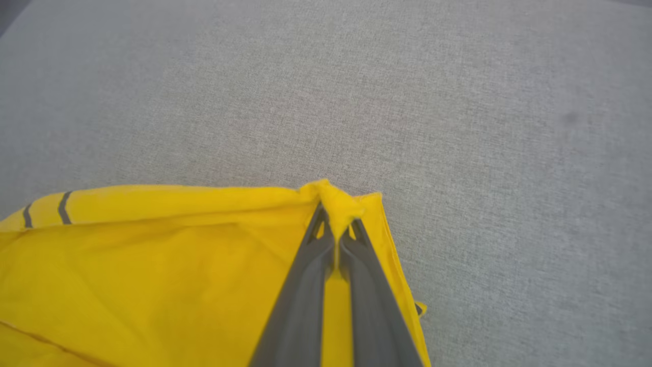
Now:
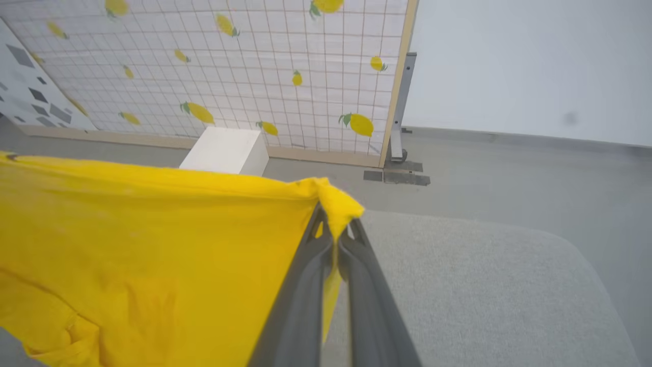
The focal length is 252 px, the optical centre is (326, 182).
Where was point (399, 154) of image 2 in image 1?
out of view
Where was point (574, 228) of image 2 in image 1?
out of view
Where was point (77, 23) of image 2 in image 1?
out of view
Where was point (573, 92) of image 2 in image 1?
out of view
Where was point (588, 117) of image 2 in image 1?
out of view
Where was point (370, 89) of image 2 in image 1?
out of view
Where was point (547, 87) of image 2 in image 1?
out of view
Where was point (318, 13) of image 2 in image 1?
out of view
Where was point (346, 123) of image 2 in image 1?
out of view
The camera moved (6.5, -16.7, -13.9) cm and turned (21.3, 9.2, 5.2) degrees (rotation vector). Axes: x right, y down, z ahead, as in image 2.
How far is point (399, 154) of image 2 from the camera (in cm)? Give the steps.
Match in image 1: out of view, so can't triangulate
Estimated depth ≈ 89.8 cm
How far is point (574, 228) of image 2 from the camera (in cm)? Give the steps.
Match in image 1: out of view, so can't triangulate
Estimated depth ≈ 75.5 cm
